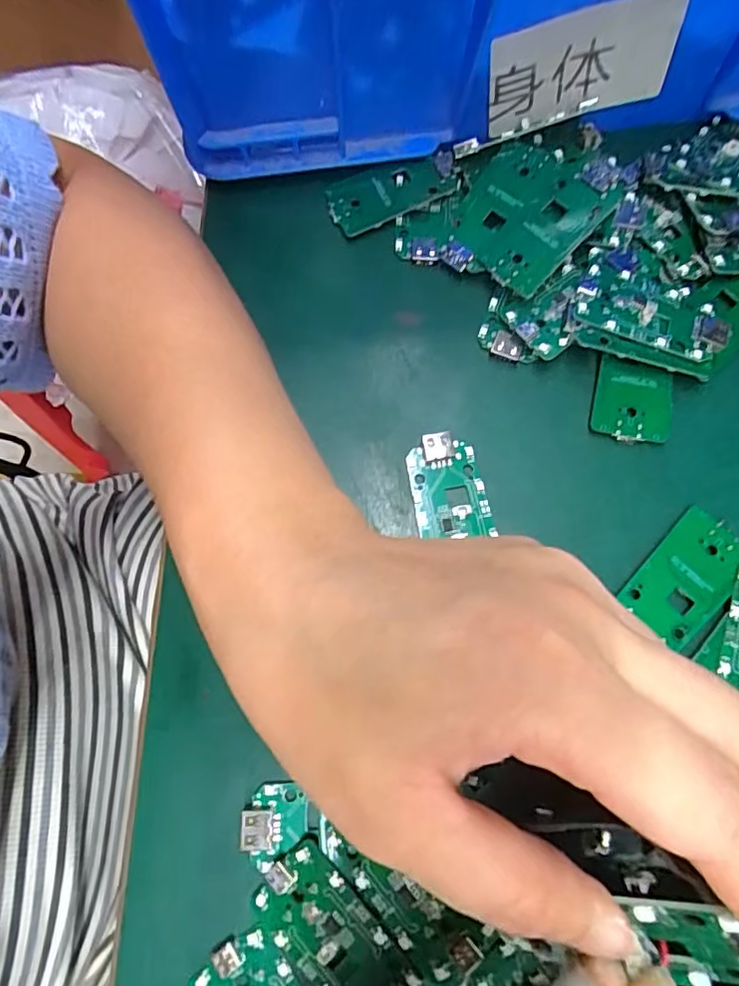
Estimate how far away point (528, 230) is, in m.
0.26
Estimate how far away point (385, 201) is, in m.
0.28
